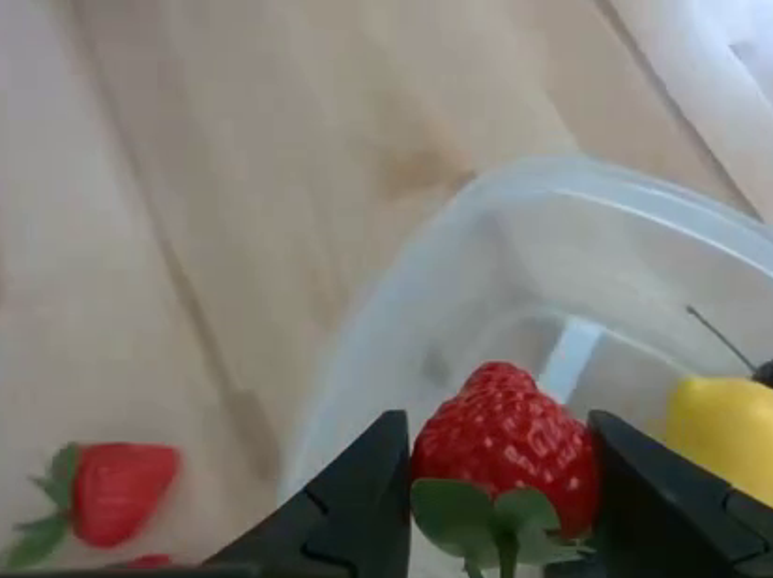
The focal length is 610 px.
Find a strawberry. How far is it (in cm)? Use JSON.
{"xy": [504, 468], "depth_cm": 8.8}
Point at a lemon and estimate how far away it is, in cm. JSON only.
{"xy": [742, 431], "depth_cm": 17.0}
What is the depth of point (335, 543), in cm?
6.1
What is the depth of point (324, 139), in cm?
24.3
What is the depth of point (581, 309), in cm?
22.6
